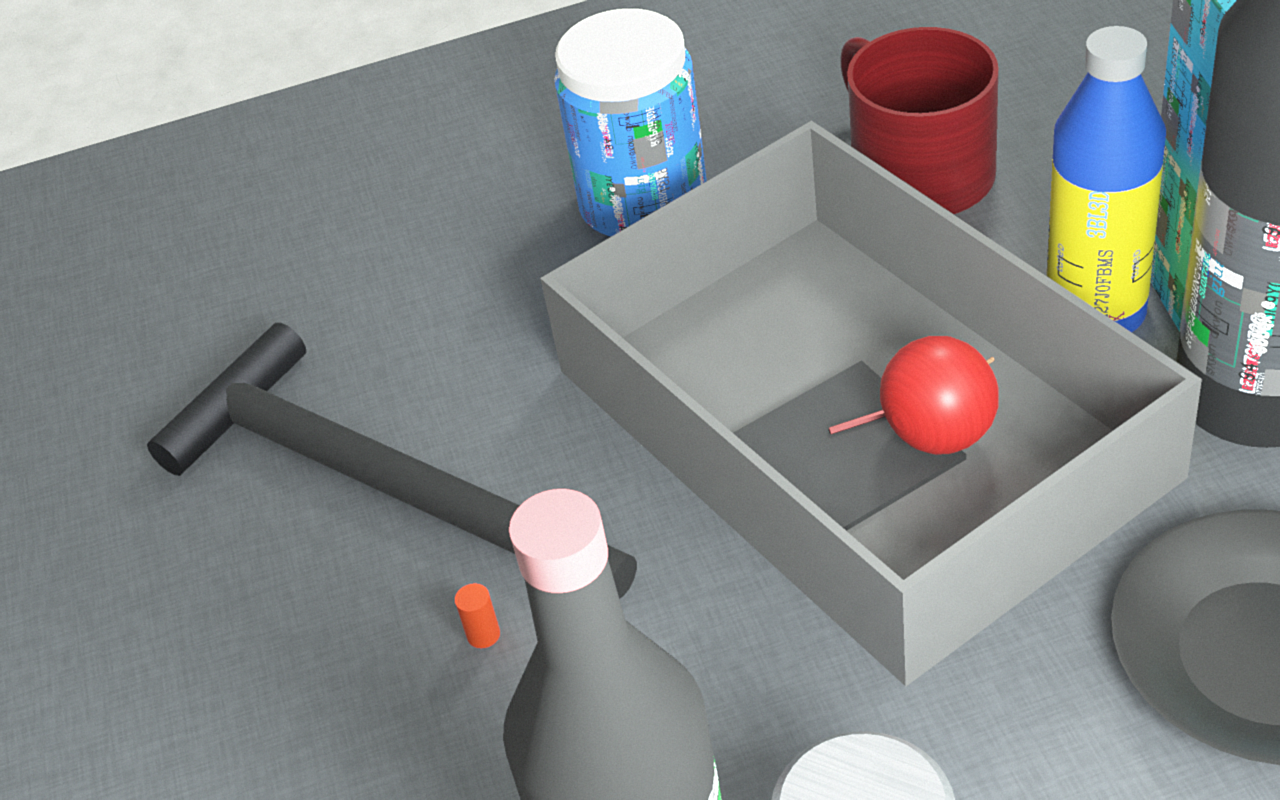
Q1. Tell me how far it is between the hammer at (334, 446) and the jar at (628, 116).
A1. 26.0 centimeters

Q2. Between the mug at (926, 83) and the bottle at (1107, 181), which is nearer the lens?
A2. the bottle

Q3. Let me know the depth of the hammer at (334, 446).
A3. 101.2 centimeters

